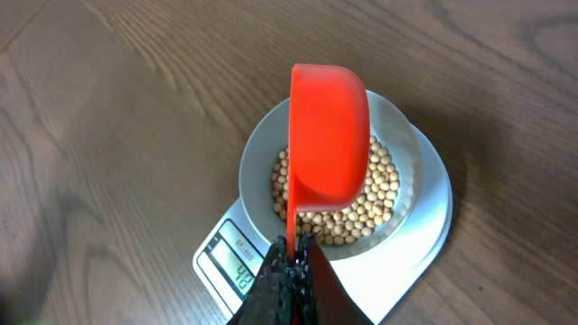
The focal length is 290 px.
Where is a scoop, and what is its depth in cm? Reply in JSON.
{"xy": [330, 107], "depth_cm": 9.6}
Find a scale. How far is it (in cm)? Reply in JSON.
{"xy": [377, 274], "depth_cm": 20.0}
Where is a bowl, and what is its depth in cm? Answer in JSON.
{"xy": [392, 129], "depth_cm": 19.2}
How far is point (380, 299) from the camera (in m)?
0.205
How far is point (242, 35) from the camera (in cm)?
37.4
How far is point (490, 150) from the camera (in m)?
0.230
